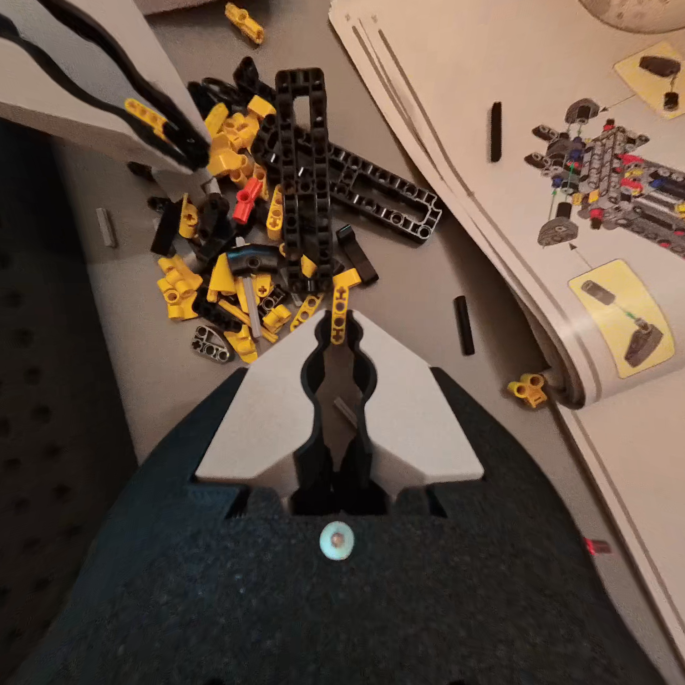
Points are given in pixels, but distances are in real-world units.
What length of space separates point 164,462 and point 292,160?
13.9cm

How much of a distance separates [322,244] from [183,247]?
0.074 metres

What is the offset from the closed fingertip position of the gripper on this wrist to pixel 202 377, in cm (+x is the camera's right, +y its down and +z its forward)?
(-8.0, 3.5, 1.4)

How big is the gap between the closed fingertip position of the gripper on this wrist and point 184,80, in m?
0.169

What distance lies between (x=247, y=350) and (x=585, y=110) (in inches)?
8.33

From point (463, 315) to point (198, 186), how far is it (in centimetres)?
14.9

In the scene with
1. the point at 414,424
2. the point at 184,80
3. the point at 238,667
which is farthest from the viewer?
the point at 184,80

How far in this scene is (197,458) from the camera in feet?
0.221

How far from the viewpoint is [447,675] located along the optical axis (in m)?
0.037

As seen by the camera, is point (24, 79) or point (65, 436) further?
point (65, 436)

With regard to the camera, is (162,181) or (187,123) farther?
(162,181)

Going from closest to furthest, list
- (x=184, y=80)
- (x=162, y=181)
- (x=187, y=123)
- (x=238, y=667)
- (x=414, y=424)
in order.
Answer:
1. (x=238, y=667)
2. (x=414, y=424)
3. (x=187, y=123)
4. (x=162, y=181)
5. (x=184, y=80)

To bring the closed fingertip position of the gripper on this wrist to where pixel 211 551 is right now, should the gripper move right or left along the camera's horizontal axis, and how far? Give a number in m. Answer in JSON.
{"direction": "left", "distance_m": 0.021}

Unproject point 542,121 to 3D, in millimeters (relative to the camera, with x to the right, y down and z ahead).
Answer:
(102, -112, 146)

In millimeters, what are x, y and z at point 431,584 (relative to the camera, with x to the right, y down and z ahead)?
(14, 37, 44)

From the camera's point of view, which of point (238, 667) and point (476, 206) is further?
point (476, 206)

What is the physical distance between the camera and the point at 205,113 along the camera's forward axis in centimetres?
15.9

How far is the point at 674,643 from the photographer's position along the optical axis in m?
0.140

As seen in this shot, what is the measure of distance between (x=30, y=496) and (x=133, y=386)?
71 mm

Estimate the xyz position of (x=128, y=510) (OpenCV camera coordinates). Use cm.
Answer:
(-4.3, 3.4, 5.8)

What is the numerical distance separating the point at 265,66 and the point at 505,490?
0.761ft

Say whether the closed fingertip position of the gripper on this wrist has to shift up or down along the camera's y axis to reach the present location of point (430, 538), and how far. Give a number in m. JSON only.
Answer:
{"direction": "down", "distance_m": 0.049}

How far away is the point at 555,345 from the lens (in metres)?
0.129

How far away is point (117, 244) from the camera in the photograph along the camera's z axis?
0.564ft

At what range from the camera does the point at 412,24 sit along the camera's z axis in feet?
0.517

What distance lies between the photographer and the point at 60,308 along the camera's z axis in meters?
0.157

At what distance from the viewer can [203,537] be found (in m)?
0.050
